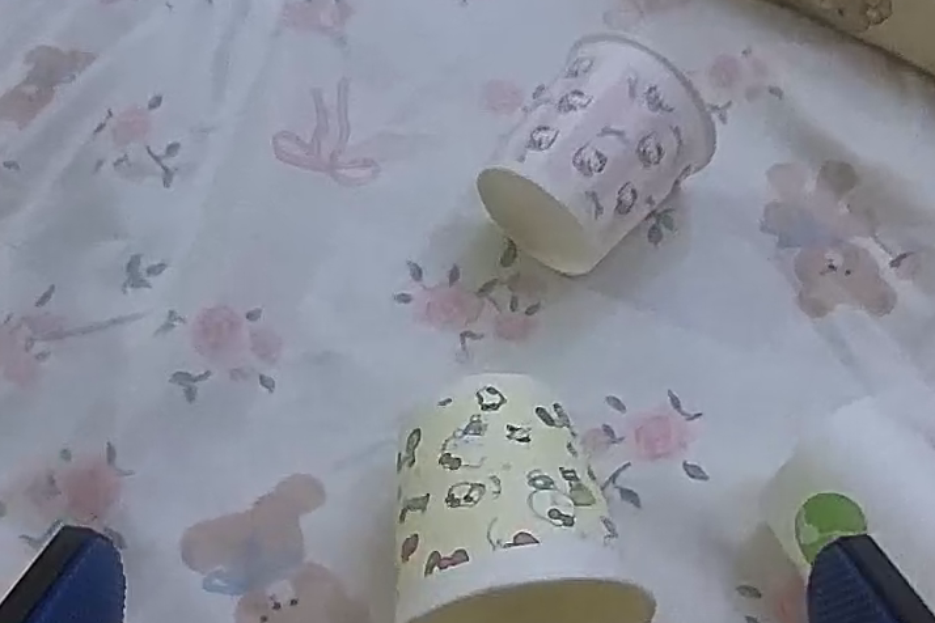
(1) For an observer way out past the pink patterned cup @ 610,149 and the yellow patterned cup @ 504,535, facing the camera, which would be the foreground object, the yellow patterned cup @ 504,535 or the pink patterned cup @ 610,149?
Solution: The pink patterned cup
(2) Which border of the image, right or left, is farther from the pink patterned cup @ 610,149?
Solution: Left
